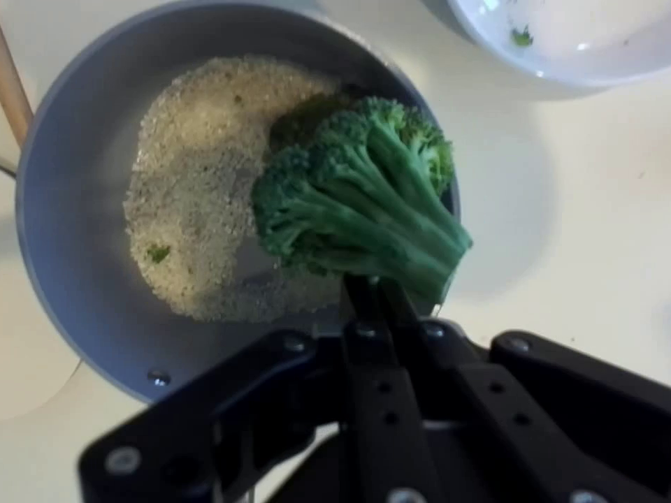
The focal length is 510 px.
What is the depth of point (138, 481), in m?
0.082
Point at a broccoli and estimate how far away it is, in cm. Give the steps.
Position in the image: (353, 217)
Edge pixels: (347, 273), (391, 101)
Size in the image = √((391 − 347)² + (273 − 101)²) = 178 px
Physical size ≈ 5.7 cm
Depth = focal length × physical size / size in the image = 510 × 5.7 / 178 = 16.3 cm
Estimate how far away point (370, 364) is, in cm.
10.6
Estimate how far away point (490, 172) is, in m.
0.329
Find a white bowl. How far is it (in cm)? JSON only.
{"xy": [604, 40], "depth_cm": 29.7}
